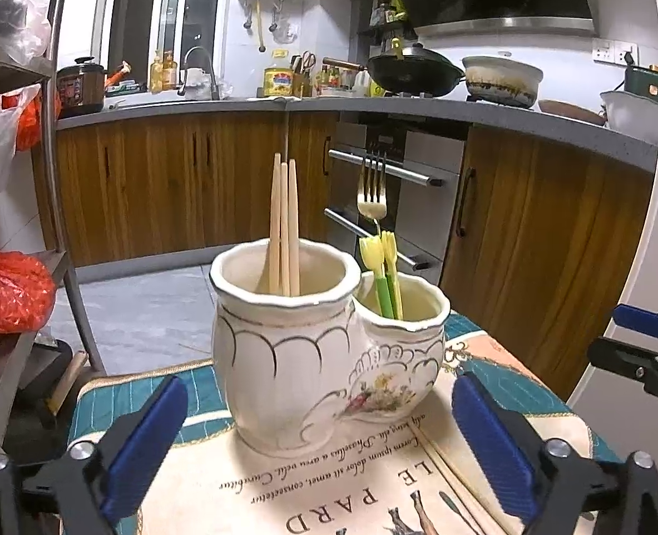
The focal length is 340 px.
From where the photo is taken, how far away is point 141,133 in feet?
4.00

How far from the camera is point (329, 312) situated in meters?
0.17

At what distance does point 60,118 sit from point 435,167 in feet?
4.96

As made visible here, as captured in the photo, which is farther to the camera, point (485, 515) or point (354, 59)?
point (354, 59)

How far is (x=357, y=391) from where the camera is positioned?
0.681ft

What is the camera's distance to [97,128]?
111.0cm

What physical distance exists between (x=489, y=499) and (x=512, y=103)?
92.6cm

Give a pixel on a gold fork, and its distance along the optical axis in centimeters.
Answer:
(372,189), 29.5 centimeters

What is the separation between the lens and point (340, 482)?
0.20 metres

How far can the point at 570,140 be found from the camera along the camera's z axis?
41.9 centimetres

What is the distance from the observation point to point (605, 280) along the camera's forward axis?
1.368 ft

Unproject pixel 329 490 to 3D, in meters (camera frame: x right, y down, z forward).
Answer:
(0.002, 0.146, 0.191)

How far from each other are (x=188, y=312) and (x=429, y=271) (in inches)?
36.27

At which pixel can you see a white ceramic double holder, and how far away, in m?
(321, 350), 0.173 m

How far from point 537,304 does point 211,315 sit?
1.10 metres

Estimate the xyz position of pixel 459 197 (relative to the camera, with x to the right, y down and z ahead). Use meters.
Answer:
(0.285, -0.154, 0.700)

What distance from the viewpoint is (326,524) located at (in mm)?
166

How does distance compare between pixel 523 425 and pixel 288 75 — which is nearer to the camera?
pixel 523 425

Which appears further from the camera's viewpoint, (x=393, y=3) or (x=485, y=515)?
(x=393, y=3)
